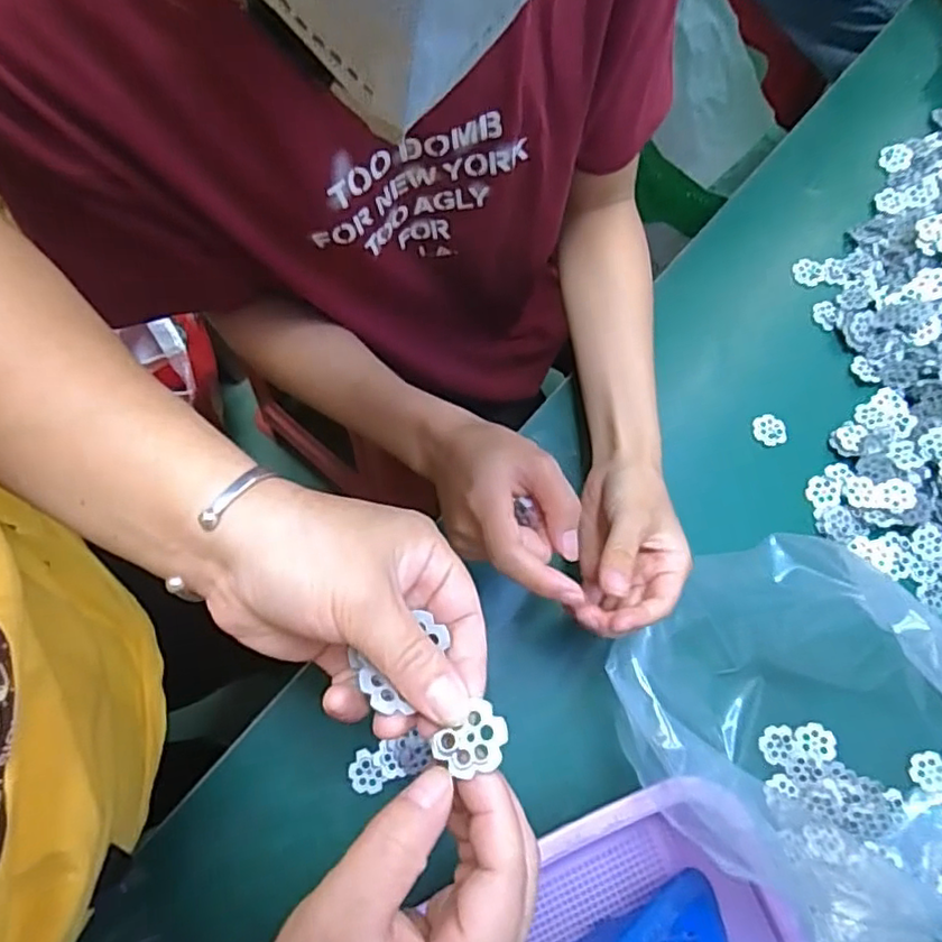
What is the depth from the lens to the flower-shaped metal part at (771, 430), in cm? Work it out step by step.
Opposite edges: (752, 430), (787, 430)
True size across the line of sight ≈ 2.8 cm
Apparent size = 787 - 752 = 35 px
Focal length ≈ 680 px
Distance = focal length · true size / apparent size = 680 · 2.8 / 35 = 54.4 cm
